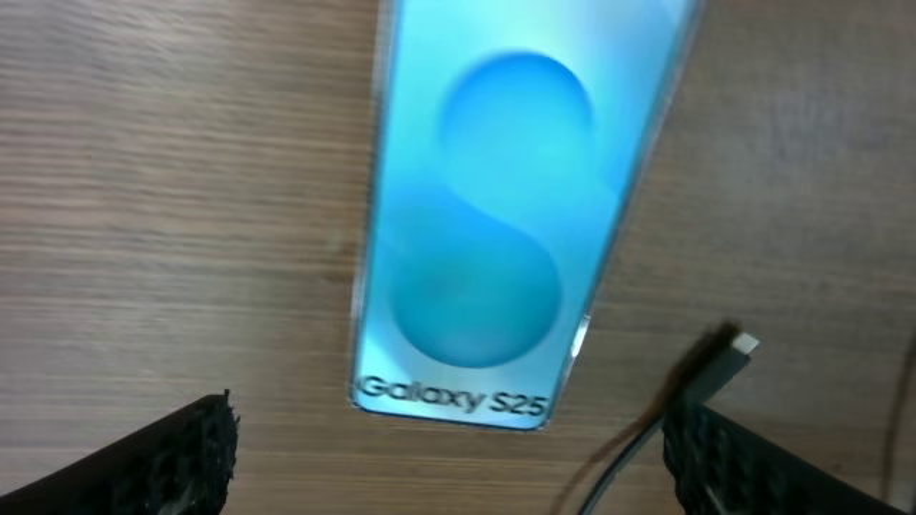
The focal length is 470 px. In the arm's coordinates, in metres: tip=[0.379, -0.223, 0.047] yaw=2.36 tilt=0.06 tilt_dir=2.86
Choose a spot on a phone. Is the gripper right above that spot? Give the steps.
Phone: at (525, 80)
Spot straight below the gripper: (447, 305)
Error right in the image ≈ 0.019 m
Error up in the image ≈ 0.063 m
Image right, in the arm's axes = (cos(yaw), sin(yaw)) = (cos(2.36), sin(2.36)) = (-0.710, 0.704)
Image up, in the arm's axes = (-sin(yaw), cos(yaw)) = (-0.704, -0.710)
Move = error right × image right + error up × image up = 0.019 × (-0.710, 0.704) + 0.063 × (-0.704, -0.710) = (-0.058, -0.031) m
Target = tip + move = (0.379, -0.223) + (-0.058, -0.031) = (0.321, -0.254) m
Distance to move = √((-0.058)² + (-0.031)²) = 0.066 m
Lined up (within 0.02 m)? 0.066 ≥ 0.02, so no
